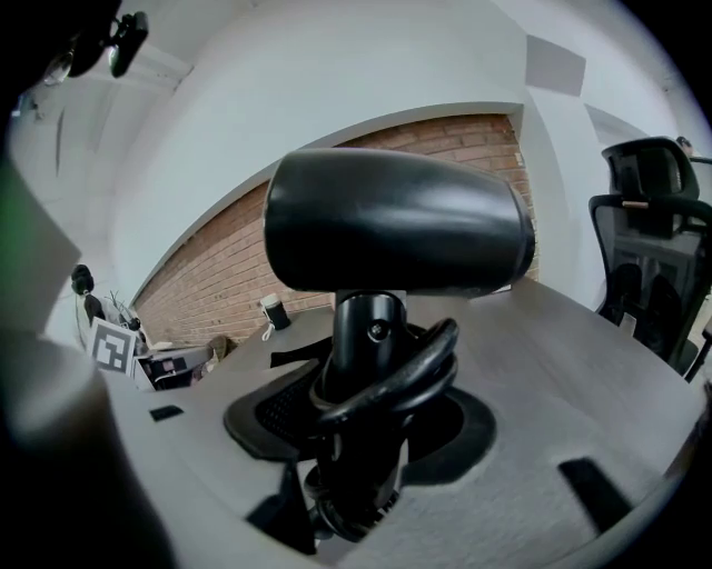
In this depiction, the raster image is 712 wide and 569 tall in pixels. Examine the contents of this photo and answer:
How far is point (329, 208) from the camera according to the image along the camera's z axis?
2.43 inches

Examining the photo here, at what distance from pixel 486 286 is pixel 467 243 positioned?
0.030 metres

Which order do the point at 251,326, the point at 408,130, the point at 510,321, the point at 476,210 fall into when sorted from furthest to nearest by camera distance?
the point at 251,326 → the point at 408,130 → the point at 510,321 → the point at 476,210

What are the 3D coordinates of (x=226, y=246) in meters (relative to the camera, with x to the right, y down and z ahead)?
(-0.795, -0.198, 0.865)

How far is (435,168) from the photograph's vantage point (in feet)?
0.202

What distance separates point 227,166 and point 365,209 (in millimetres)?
936

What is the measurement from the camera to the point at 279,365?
0.442 meters

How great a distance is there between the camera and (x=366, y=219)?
0.062 meters

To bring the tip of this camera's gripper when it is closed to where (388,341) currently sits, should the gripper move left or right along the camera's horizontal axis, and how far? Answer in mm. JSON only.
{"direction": "right", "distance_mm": 21}

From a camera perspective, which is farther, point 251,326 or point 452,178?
point 251,326

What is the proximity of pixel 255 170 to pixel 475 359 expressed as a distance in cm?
94.9

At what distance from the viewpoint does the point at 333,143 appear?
0.557 m

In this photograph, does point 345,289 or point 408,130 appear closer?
point 345,289

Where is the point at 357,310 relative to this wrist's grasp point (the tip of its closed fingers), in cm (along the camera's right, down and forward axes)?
(0.7, -3.9, -3.3)

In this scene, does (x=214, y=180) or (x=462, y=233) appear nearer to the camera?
(x=462, y=233)

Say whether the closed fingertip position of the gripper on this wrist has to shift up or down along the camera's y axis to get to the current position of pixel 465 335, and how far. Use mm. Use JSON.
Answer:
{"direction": "down", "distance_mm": 81}

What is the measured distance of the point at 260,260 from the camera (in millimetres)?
844

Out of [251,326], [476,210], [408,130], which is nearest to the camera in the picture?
[476,210]

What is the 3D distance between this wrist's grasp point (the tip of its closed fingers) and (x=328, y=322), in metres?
0.561

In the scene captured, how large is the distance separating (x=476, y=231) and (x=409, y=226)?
30 millimetres

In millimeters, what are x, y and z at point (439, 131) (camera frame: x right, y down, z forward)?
(345, -611, 520)

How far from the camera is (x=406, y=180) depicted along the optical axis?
6.1 centimetres

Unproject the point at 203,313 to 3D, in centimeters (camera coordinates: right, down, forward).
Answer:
(-129.7, 30.0, 110.9)

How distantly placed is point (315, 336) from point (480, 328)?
19.94 inches

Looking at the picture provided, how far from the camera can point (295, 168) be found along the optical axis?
63 mm

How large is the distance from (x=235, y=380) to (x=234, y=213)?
0.847 metres

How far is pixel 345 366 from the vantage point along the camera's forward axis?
7.3 cm
